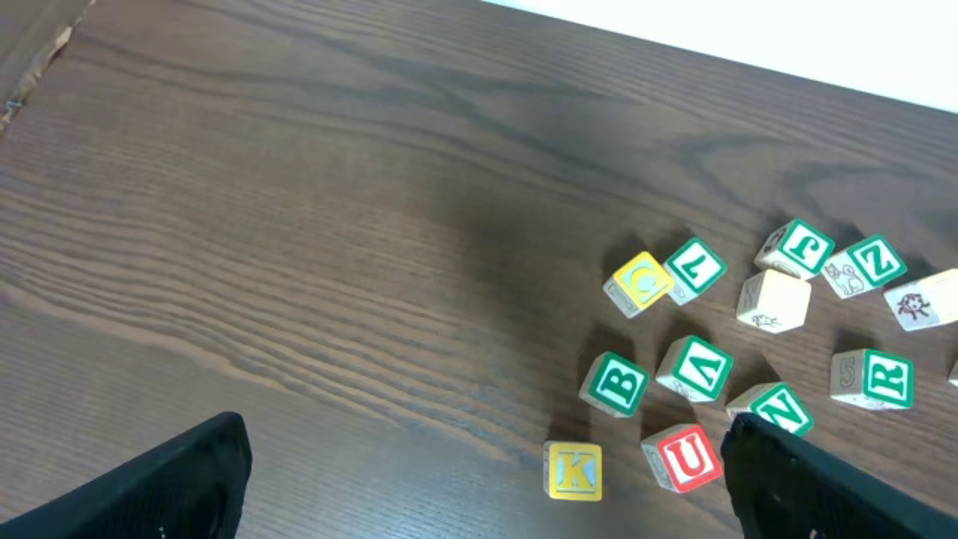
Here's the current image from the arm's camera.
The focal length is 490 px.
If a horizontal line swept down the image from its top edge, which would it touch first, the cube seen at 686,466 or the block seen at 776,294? the block
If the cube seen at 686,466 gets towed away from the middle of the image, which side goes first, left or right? right
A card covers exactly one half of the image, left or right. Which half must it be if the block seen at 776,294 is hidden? right
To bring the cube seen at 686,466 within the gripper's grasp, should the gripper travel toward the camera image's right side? yes
